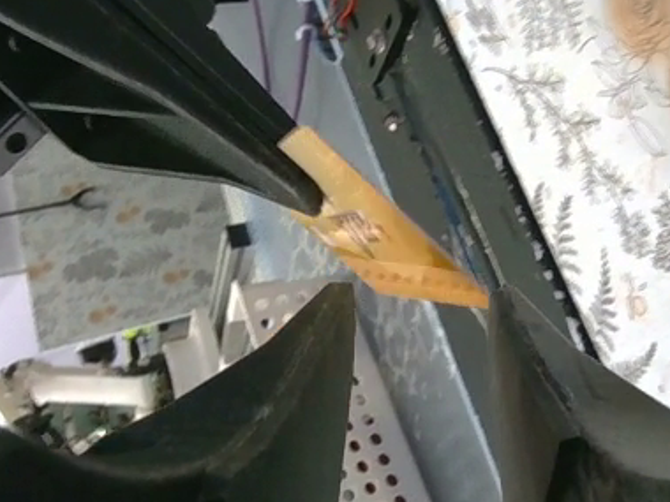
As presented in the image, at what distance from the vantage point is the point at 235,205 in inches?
36.26

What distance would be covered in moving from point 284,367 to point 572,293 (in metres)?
0.257

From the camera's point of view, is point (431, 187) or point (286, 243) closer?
point (431, 187)

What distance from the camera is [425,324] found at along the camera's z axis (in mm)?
474

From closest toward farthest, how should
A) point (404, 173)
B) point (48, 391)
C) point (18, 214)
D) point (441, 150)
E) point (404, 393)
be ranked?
point (441, 150), point (404, 173), point (404, 393), point (48, 391), point (18, 214)

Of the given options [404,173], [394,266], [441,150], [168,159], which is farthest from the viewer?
[404,173]

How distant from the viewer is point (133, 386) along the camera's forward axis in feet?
3.612

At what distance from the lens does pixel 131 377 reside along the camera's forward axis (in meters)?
1.106

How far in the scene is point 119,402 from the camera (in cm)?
109.7

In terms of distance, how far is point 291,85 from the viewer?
62.3 centimetres

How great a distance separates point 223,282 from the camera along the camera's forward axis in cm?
97.8

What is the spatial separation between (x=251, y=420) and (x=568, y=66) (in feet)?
0.852

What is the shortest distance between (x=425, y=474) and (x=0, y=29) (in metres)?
0.418

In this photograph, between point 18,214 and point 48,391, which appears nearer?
point 48,391

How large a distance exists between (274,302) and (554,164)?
29.9cm

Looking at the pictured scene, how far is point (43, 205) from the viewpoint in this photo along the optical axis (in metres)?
2.270

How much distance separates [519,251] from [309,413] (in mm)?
285

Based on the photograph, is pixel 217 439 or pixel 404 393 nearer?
pixel 217 439

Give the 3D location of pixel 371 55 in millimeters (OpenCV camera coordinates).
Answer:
(23, -119, 457)

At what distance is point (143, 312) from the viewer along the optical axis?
7.257 feet

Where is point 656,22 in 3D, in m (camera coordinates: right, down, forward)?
(0.112, -0.080, 0.251)

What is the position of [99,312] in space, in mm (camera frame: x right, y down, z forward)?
(-636, 165, 2191)

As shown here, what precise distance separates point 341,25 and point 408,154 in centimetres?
10.7
